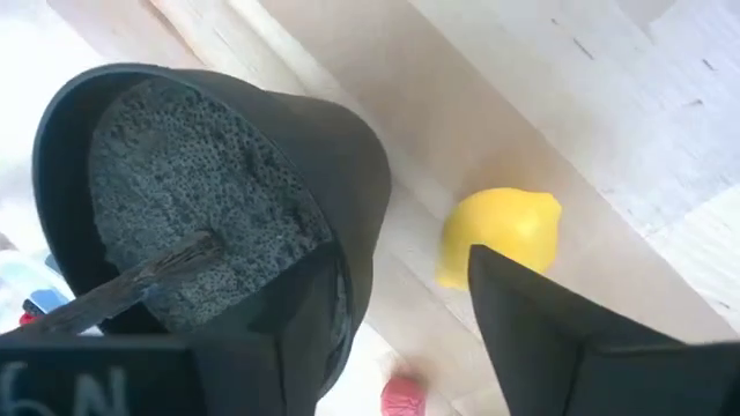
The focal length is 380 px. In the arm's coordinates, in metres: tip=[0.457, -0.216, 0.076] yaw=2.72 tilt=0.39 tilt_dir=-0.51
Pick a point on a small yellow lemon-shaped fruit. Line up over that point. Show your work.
Small yellow lemon-shaped fruit: pixel (504, 218)
Going straight down, the gripper lands at: (457, 195)
Offset right in the image ≈ 0.024 m
Offset up in the image ≈ 0.004 m
Image right, in the arm's axes = (cos(yaw), sin(yaw)) = (cos(2.72), sin(2.72)) = (-0.912, 0.409)
Image up, in the arm's axes = (-sin(yaw), cos(yaw)) = (-0.409, -0.912)
Move = offset right × image right + offset up × image up = 0.024 × (-0.912, 0.409) + 0.004 × (-0.409, -0.912) = (-0.024, 0.006) m
Goal = tip + move = (0.457, -0.216) + (-0.024, 0.006) = (0.433, -0.210) m
Distance to move = √((-0.024)² + 0.006²) = 0.025 m
Lined up before the move (within 0.02 m)? 0.025 ≥ 0.02, so no
